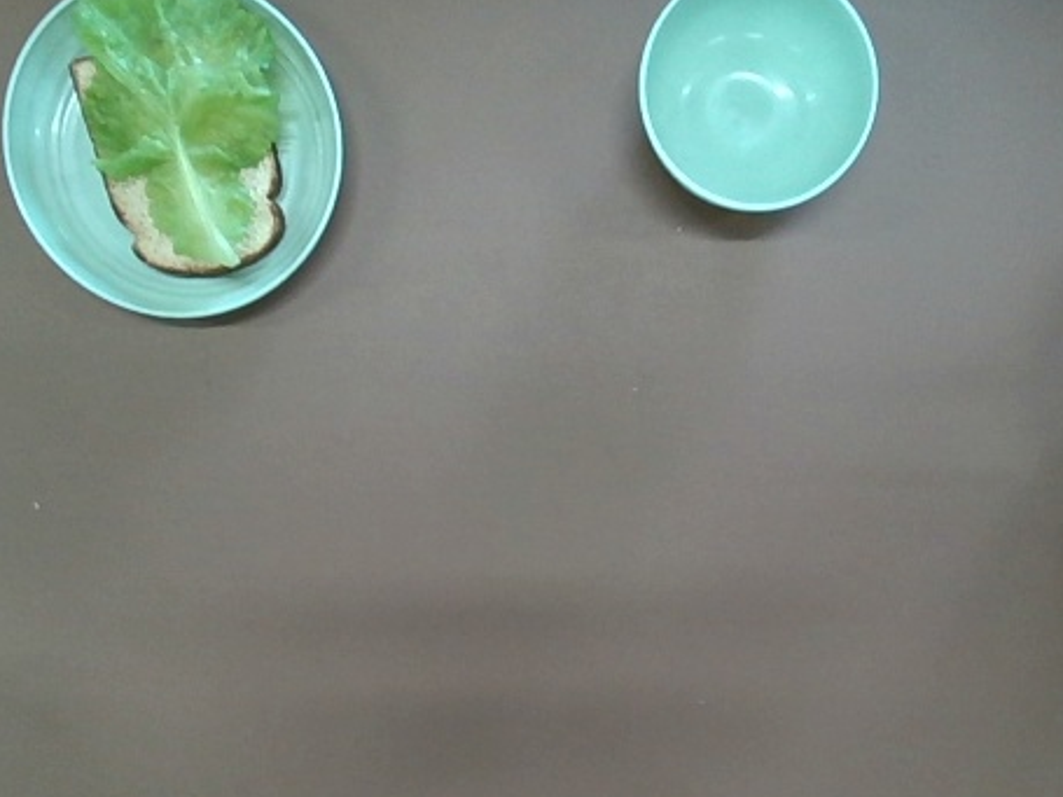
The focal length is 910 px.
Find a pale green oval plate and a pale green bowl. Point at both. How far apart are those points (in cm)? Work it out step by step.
Pale green oval plate: at (73, 223), depth ~ 54.7 cm
Pale green bowl: at (758, 59), depth ~ 53.6 cm
Offset in the image plane ~ 42.5 cm
Depth offset = 54.7 - 53.6 = 1.1 cm
Distance = sqrt(offset in the image plane**2 + depth offset**2) = sqrt(42.5**2 + 1.1**2) = 42.5 cm
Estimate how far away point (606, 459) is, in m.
0.576
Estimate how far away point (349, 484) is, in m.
0.579
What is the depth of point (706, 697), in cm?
59.9
